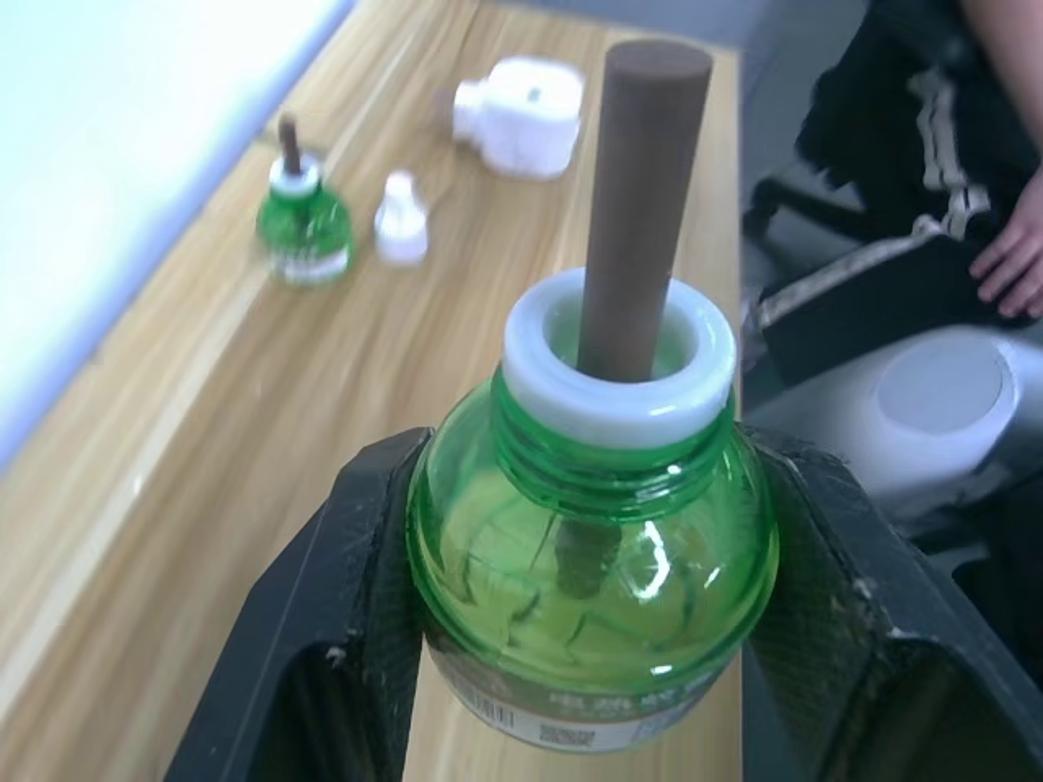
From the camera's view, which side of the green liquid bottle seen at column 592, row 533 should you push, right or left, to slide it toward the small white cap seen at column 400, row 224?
right

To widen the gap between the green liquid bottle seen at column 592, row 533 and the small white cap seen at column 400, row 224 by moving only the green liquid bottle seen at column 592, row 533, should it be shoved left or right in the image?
right

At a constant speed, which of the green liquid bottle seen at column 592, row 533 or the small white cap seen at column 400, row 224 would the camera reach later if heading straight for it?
the small white cap

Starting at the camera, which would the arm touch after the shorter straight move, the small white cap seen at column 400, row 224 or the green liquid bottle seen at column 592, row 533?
the green liquid bottle

